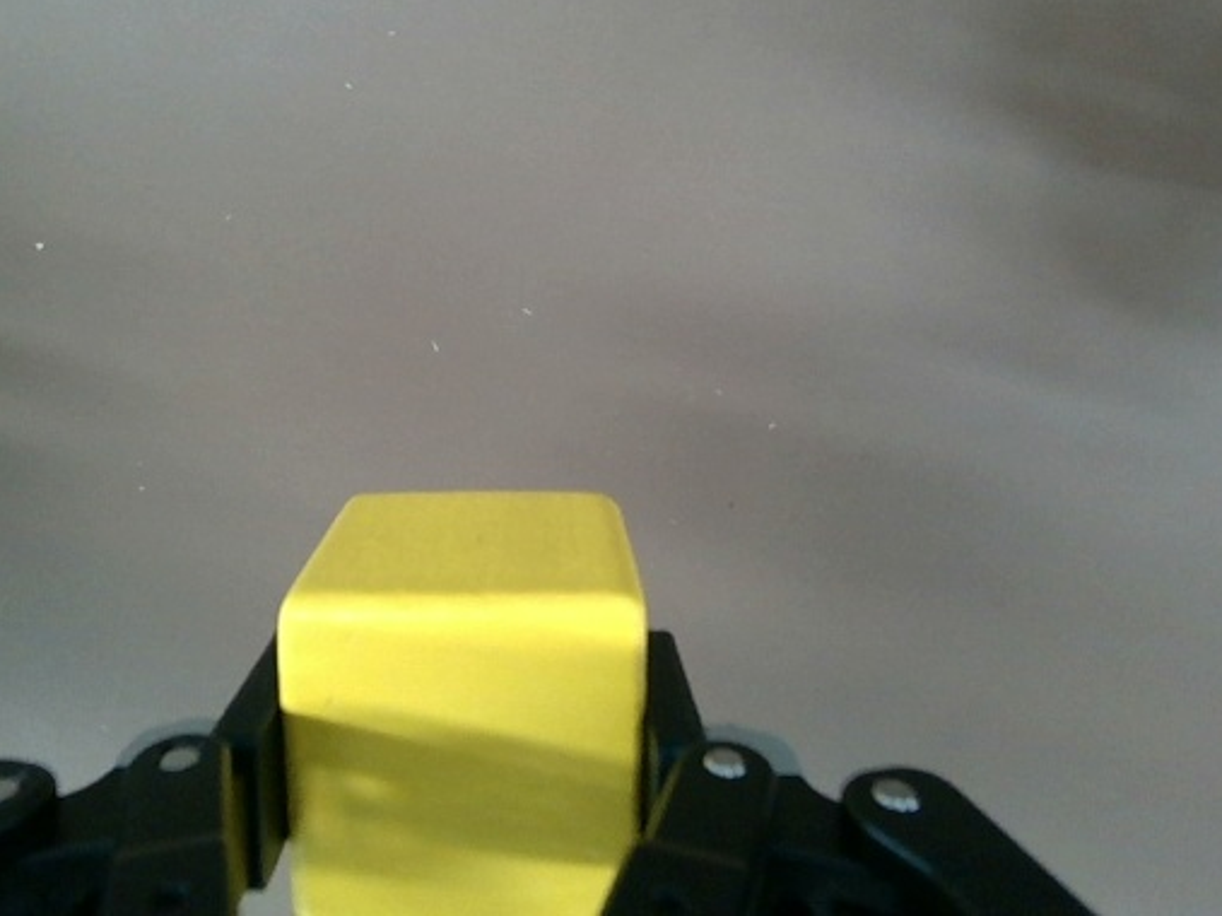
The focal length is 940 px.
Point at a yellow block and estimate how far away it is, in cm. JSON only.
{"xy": [459, 627], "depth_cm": 13.1}
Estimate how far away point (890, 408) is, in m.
0.518
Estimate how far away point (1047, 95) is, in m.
0.471
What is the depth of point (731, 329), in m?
0.507
